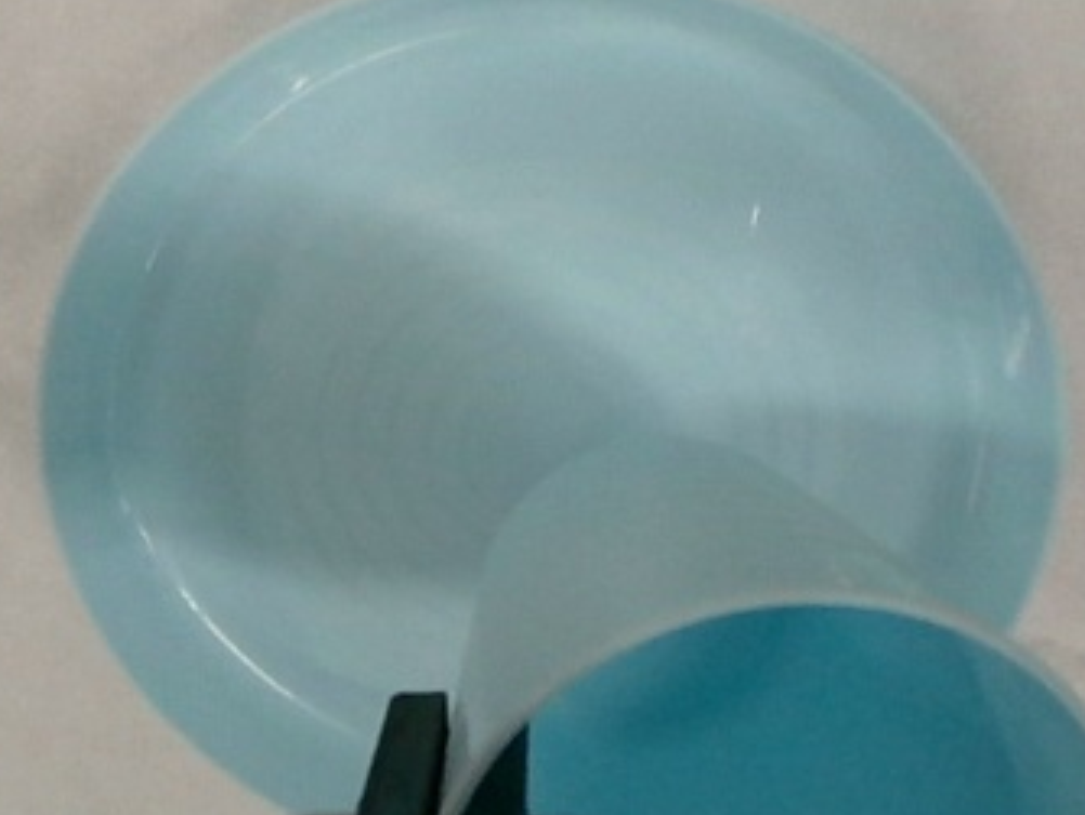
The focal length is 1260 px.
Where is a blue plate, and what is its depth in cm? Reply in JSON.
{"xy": [498, 222], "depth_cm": 22.5}
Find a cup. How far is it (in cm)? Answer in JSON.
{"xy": [735, 683], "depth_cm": 21.3}
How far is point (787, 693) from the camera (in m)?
0.207
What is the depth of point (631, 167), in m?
0.221
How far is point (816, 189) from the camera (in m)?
0.221
